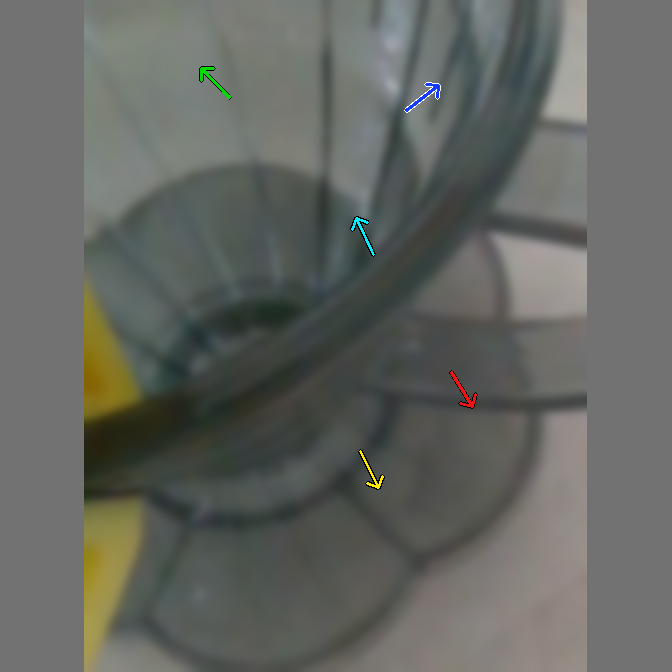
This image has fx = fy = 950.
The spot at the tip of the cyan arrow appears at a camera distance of one hundred fifty-six millimetres.
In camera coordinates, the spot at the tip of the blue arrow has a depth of one hundred thirty-three millimetres.
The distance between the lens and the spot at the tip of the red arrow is one hundred fifty-three millimetres.
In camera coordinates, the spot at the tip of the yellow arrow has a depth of one hundred sixty-four millimetres.
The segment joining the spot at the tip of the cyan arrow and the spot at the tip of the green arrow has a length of thirty-three millimetres.
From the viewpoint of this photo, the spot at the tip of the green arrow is one hundred fifty-five millimetres away.
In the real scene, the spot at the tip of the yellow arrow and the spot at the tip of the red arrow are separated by twenty-four millimetres, point to point.
